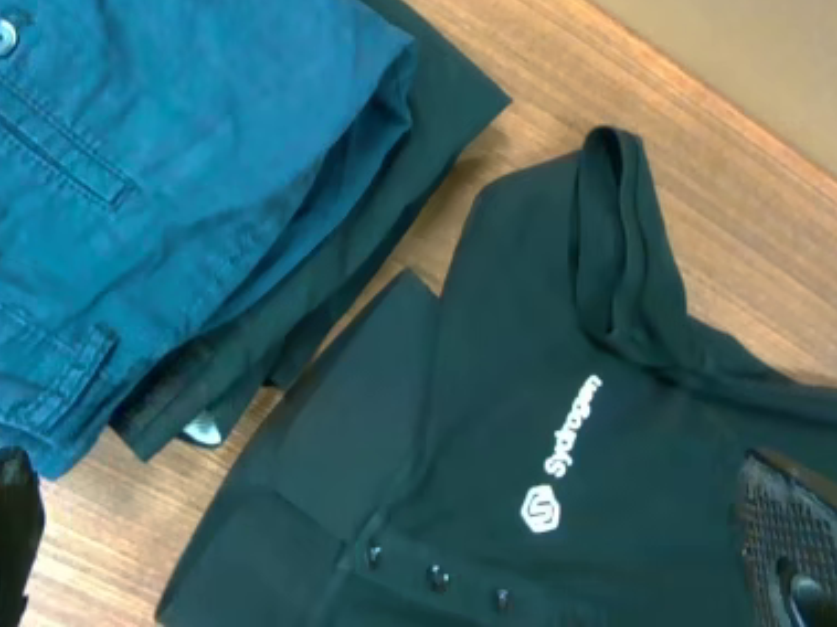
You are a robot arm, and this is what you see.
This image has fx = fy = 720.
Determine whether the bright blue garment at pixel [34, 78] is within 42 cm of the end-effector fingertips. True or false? True.
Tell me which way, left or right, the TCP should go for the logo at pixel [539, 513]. Right.
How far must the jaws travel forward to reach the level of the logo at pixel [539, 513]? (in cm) 21.3 cm.
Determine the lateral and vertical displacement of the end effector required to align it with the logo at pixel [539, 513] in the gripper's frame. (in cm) 8.1 cm right / 23.9 cm down.
